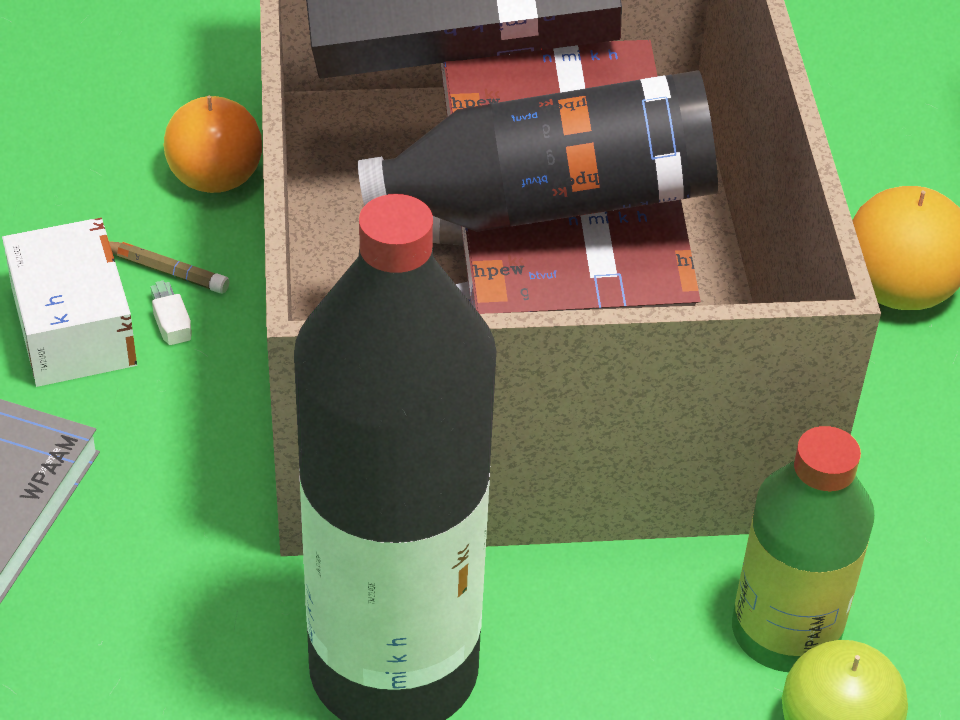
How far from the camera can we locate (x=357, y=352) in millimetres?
850

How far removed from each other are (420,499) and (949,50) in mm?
696

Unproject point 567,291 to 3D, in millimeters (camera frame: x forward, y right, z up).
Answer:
(1125, 48, 38)

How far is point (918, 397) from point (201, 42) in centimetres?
54.9

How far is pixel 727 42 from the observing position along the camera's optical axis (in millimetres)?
1285

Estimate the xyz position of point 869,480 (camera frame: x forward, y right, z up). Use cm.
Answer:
(115.1, 22.0, -6.8)

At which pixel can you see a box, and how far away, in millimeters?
(70, 301), 1165 millimeters

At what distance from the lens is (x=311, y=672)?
1038 mm

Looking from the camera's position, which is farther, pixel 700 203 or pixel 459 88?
pixel 700 203

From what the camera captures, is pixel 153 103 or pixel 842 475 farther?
pixel 153 103

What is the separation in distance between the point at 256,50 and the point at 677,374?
504mm

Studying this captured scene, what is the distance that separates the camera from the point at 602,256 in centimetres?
113.8

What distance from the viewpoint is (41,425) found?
1133 millimetres

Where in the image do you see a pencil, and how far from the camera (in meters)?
(170, 266), 1.238 meters

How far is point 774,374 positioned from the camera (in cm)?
102.8

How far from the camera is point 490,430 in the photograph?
909 millimetres

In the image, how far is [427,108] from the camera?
1.358m

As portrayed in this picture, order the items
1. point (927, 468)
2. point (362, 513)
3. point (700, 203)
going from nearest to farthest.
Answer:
point (362, 513) < point (927, 468) < point (700, 203)

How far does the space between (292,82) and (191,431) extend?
304mm
